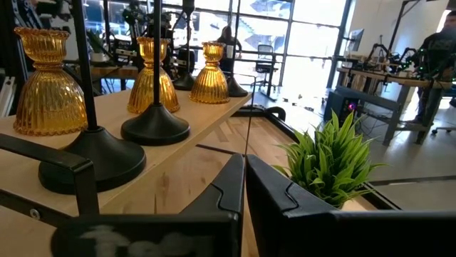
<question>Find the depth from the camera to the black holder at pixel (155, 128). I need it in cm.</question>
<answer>22</answer>
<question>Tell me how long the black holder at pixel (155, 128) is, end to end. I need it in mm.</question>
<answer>65</answer>
